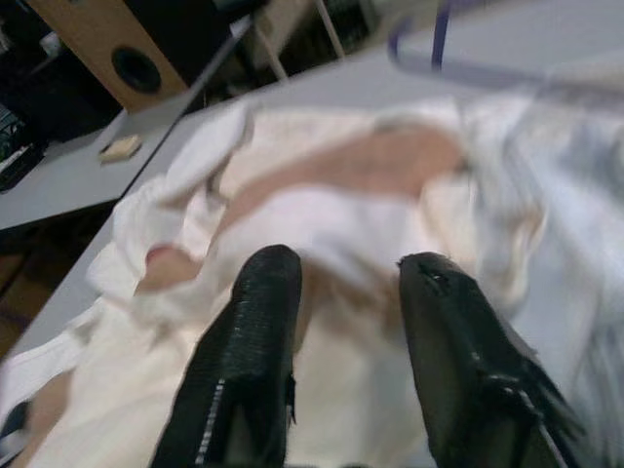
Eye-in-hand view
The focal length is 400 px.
Looking at this photo, what's the depth of the point at (561, 238)?
A. 70.4 centimetres B. 16.3 centimetres C. 146.4 centimetres D. 33.9 centimetres
Answer: B
Give me the range from the camera to the point at (137, 173).
A. 558.4 centimetres B. 68.9 centimetres C. 138.4 centimetres D. 278.0 centimetres
Answer: B
Please tell me the depth of the point at (604, 422) as seen from the camera.
A. 25.2 centimetres B. 14.9 centimetres
Answer: B
